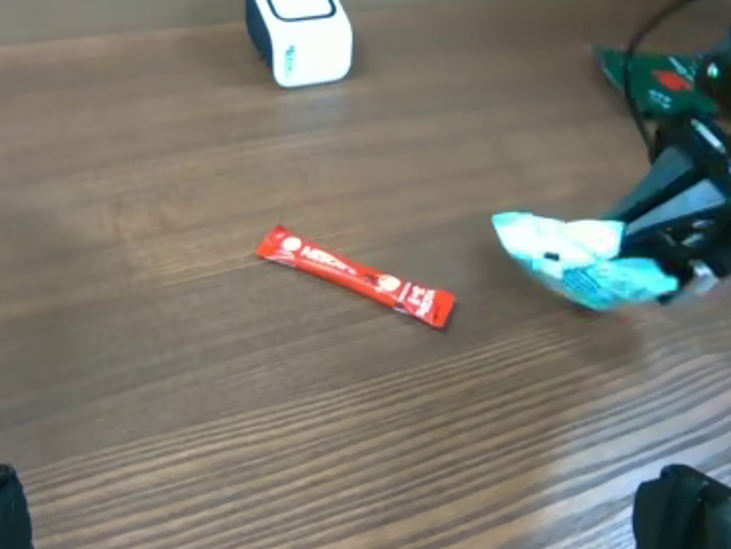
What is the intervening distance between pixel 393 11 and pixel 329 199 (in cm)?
38.1

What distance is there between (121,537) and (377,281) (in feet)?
0.806

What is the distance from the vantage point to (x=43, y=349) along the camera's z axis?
1.385ft

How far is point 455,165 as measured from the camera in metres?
0.621

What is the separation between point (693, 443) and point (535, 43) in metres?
0.545

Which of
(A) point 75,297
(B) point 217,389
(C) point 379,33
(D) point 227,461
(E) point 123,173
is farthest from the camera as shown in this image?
(C) point 379,33

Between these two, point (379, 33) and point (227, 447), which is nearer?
point (227, 447)

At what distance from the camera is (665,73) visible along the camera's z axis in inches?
30.81

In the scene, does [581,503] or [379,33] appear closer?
[581,503]

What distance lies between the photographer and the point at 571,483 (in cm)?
41.2

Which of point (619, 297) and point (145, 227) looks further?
point (145, 227)

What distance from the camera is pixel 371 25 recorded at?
790 millimetres

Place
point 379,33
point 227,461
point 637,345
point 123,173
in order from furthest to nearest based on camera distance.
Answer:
point 379,33
point 123,173
point 637,345
point 227,461

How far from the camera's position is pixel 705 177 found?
387 mm

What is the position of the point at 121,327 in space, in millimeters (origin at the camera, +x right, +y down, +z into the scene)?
(-169, 37, 443)

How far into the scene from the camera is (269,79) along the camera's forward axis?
67.8 centimetres

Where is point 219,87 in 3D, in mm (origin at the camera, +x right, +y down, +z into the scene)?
(-150, -192, 658)

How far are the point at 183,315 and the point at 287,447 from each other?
0.413ft

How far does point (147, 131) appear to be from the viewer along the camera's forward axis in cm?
59.3

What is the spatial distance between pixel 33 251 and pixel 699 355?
511 millimetres

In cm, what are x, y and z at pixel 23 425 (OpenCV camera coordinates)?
(-20.8, 9.2, 38.5)

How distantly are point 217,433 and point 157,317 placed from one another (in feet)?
0.335

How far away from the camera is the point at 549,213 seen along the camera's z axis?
59.1cm
